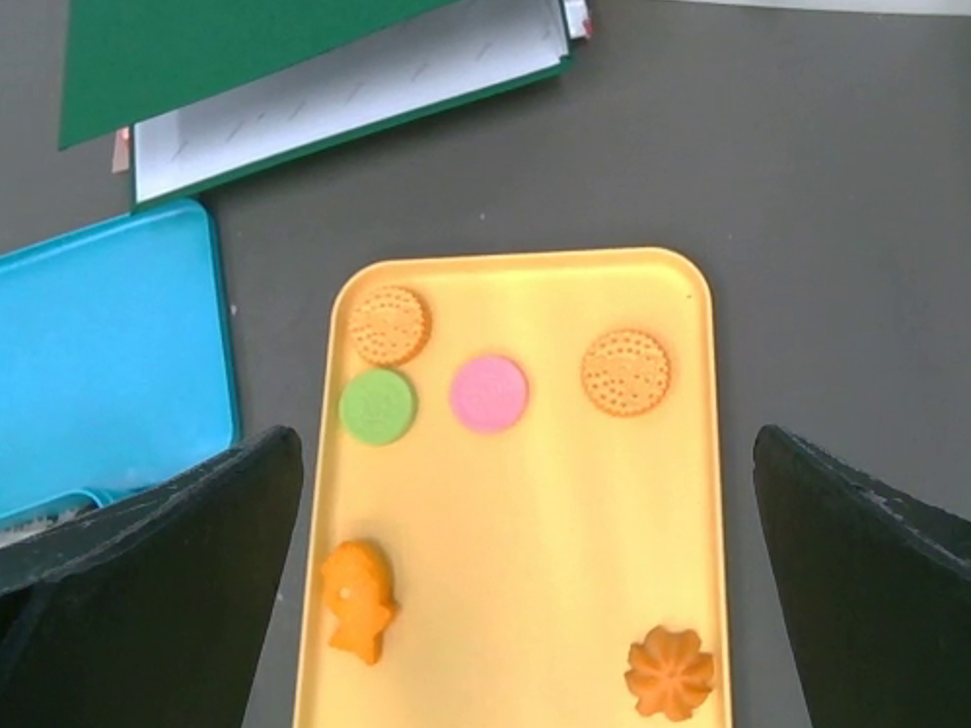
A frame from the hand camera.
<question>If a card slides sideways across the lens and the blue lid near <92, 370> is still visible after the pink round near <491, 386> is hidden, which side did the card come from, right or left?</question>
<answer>right</answer>
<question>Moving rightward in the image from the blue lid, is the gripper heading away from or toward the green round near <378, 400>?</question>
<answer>toward</answer>
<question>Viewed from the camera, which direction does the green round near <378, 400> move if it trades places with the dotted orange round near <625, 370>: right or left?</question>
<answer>right</answer>
